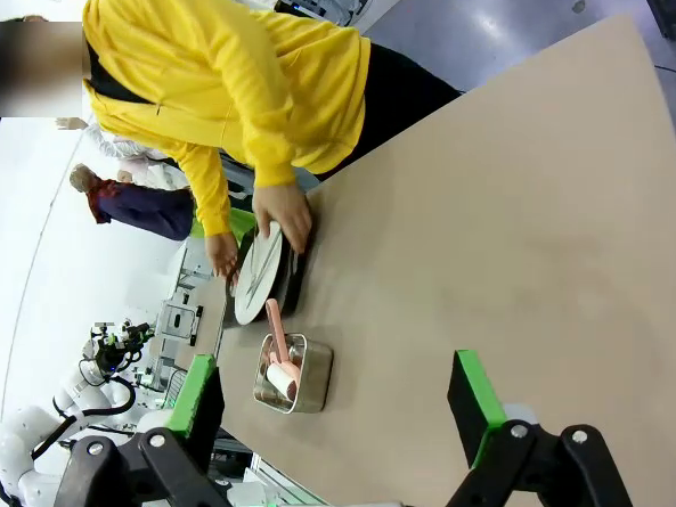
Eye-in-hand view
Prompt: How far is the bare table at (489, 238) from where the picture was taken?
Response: 44.0 centimetres

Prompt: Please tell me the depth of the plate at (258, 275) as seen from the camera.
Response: 101.7 centimetres

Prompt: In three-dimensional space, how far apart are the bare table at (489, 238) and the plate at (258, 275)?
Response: 68.8 centimetres

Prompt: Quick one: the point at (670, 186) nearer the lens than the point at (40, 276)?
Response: yes

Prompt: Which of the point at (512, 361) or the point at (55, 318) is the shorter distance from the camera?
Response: the point at (512, 361)

